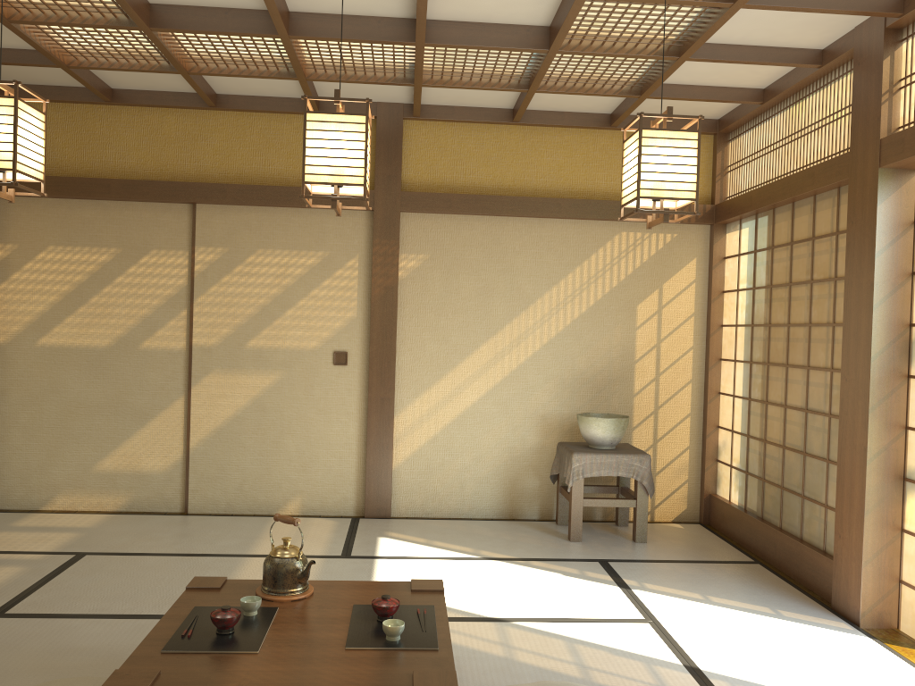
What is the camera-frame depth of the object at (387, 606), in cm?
279.1
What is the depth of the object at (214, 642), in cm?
267.4
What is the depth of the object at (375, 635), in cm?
274.5
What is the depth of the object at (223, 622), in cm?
263.4
